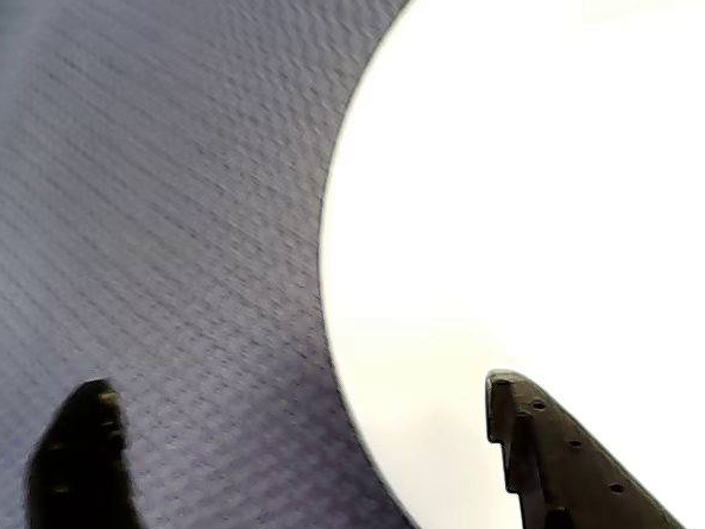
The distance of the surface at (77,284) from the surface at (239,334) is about 9.9 centimeters.
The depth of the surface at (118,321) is 27.7 centimeters.
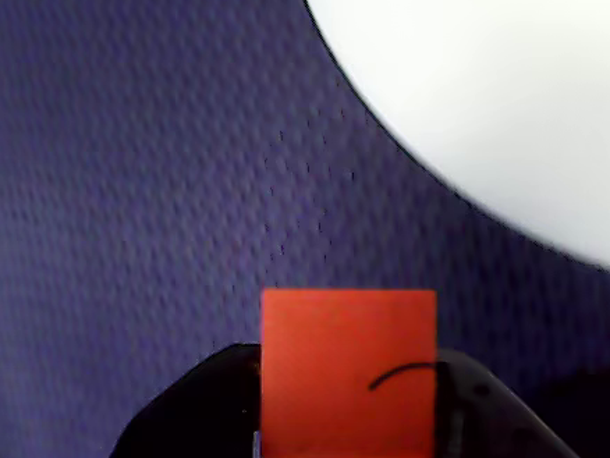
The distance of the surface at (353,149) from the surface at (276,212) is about 3.8 centimeters.
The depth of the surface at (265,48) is 24.3 centimeters.
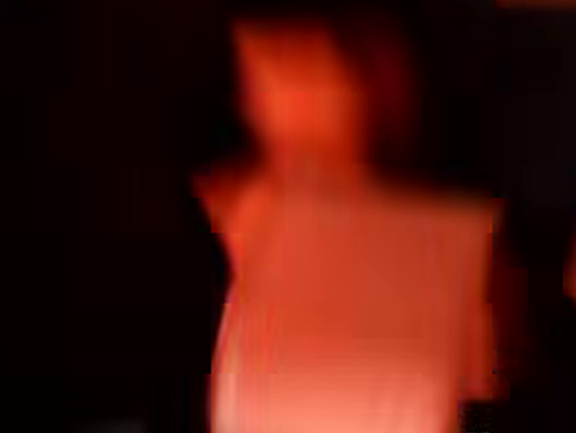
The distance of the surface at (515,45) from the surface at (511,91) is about 0.8 centimeters.
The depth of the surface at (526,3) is 20.4 centimeters.
